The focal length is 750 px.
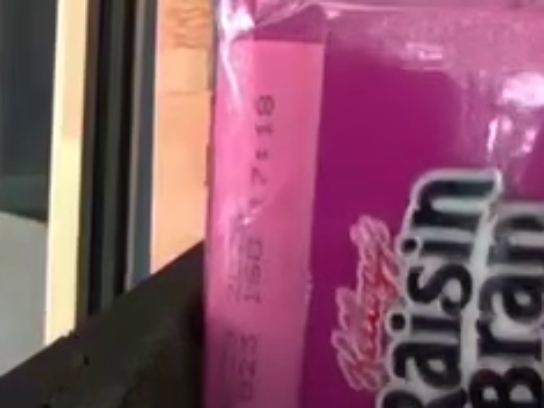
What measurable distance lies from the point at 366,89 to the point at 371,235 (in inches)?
0.57

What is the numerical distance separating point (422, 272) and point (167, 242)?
0.146 m

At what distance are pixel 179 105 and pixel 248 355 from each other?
0.143 meters

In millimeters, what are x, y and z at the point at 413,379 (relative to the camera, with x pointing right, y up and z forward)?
(14, -17, 77)

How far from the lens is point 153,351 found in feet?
0.240

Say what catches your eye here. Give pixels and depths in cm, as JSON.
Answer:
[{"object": "pink cereal box", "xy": [399, 219], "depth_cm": 7.5}]

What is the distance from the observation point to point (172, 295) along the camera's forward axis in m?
0.086

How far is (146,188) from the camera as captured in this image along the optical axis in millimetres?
218

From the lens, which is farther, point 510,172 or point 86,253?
point 86,253

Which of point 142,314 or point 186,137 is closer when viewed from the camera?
point 142,314

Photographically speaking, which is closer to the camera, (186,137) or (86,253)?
(186,137)

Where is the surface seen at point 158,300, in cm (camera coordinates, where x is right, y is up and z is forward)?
(-1.3, -1.1, 8.6)

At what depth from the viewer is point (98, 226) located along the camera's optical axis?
235mm

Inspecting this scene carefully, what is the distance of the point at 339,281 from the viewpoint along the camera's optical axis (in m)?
0.076

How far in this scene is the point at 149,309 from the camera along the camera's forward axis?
0.083 m

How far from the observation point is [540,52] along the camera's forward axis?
72mm

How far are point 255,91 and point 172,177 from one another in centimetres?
14.1

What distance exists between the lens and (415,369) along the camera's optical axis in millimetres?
76
